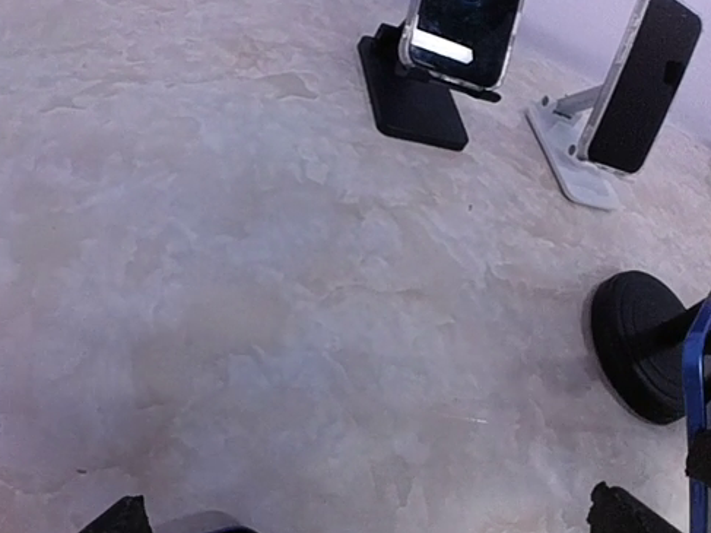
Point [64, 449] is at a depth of 6.7 inches.
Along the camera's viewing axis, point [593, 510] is 3.6 inches out.
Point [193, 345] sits 8.4 inches from the camera.
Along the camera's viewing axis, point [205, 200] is 10.1 inches out.
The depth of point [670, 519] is 9.8 inches.
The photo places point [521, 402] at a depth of 10.2 inches.
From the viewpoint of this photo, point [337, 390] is 8.9 inches away.
